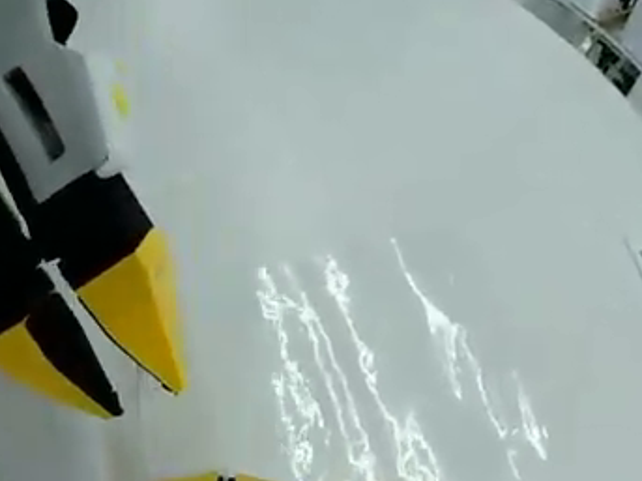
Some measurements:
What's the depth of the point at (17, 51) in this frame? (in inches) 2.4 inches
What's the distance to the point at (498, 407) from the camera position? (in inches) 8.1 inches
how far is it the point at (70, 107) to the point at (55, 133)
(in inches) 0.3 inches
How far away from the viewer does the point at (367, 115) sit? (in inches) 13.1 inches
How far from the camera would you say the point at (218, 324) is? (in inches) 7.7 inches
How much distance lies between the point at (17, 51) and the point at (367, 115), point to point? (in inches) 11.7 inches
Checking: how far is the point at (311, 72) from my camera right now? (in inches) 14.1 inches
Camera distance of the point at (70, 107)? (in inches) 2.9 inches
